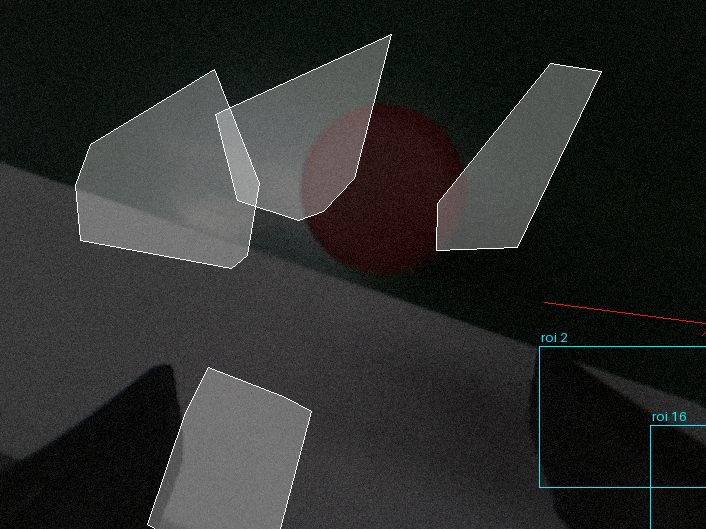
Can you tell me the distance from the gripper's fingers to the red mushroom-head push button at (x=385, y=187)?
5.2 centimeters

